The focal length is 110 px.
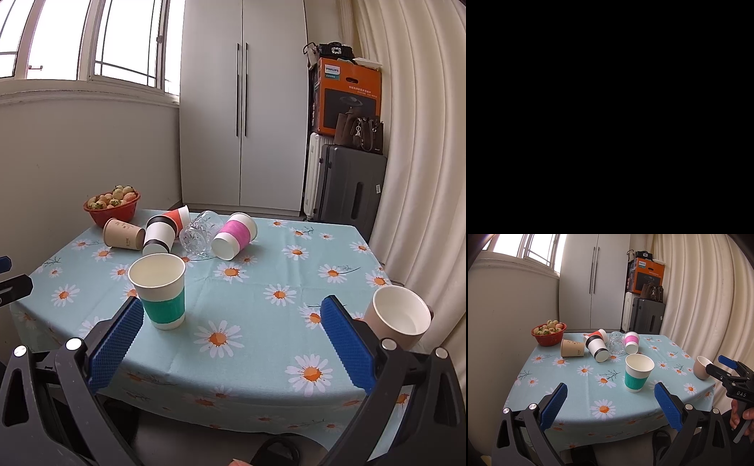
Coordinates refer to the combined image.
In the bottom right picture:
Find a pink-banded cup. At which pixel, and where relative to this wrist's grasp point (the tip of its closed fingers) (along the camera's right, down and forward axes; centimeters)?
[631, 343], offset (8.1, -7.7, 31.5)

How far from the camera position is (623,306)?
1645 millimetres

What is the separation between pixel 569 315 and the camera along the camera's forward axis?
1.558 metres

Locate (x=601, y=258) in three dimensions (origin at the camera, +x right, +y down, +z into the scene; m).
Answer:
(-0.149, -1.385, 1.170)

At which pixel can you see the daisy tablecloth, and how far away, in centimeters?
(579, 387), 29.2 centimeters

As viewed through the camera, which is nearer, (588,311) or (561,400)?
(561,400)

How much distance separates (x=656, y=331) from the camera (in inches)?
54.59

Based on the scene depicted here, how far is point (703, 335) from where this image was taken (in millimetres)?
771

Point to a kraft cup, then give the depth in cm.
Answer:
(572,348), 38.2 cm

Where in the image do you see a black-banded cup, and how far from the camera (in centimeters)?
(597, 348), 38.4 centimeters

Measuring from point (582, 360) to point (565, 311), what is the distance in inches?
56.52

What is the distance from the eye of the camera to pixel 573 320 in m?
1.617

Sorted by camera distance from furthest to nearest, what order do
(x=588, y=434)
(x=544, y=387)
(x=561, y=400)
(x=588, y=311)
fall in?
1. (x=588, y=311)
2. (x=544, y=387)
3. (x=588, y=434)
4. (x=561, y=400)

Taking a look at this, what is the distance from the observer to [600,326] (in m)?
1.759

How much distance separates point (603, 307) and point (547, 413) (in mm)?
1716

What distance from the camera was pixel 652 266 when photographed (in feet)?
3.555

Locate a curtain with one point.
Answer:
[709,305]

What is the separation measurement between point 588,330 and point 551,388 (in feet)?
5.159

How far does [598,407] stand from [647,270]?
5.285 feet

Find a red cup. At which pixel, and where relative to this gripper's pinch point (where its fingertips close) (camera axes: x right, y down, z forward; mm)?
(599, 334), offset (-51, -118, 341)

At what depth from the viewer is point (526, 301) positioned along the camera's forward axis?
607mm

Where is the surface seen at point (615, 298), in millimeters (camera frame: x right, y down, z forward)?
(58, -849, 1555)

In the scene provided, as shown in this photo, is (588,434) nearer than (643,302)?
Yes
